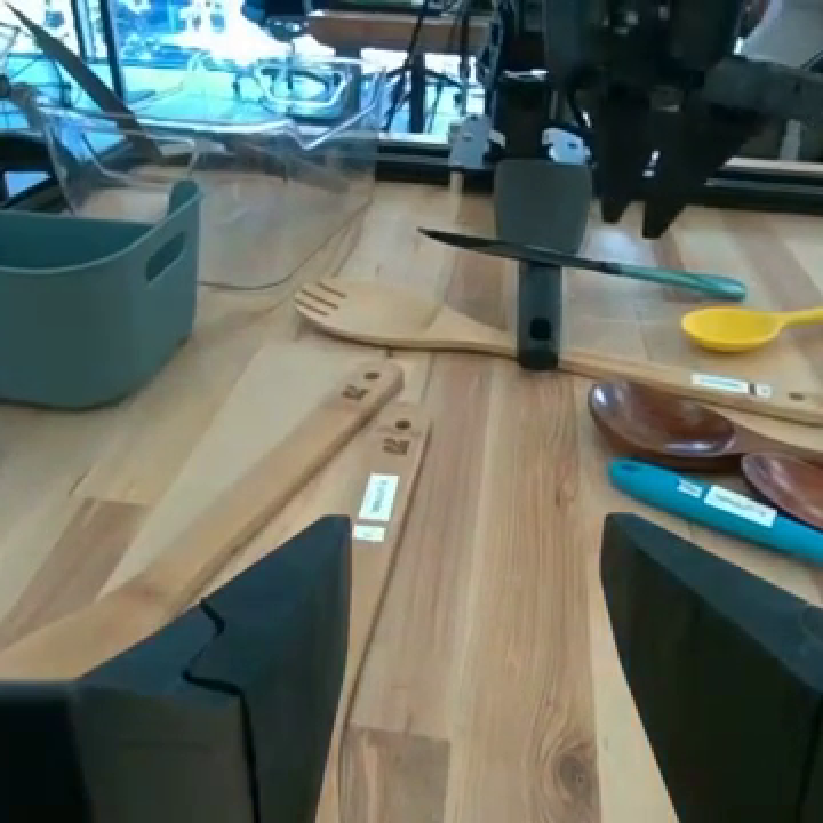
How far in front of the tool tip does the teal handle seen at (x=657, y=488) sit along the tool axis, ignoring sideways offset? Tell me briefly.
Roughly 7.5 inches.
For alignment with the pale wooden spoon seen at (x=369, y=312), would you move the gripper left or right? Tell me briefly.
I'm going with left.
Left/right offset of the teal handle seen at (x=657, y=488) with respect to the end effector? Tell me briefly.
Something like 3.6 inches to the right.
how far ahead along the gripper direction is the pale wooden spoon seen at (x=369, y=312)
Tell me briefly.
14.1 inches or so.
so is the pale wooden handle seen at (x=805, y=408) left of the tool tip or what
no
Suppose you drive the end effector forward by 7.3 inches. Would you still come up short of the pale wooden handle seen at (x=805, y=408)?
yes
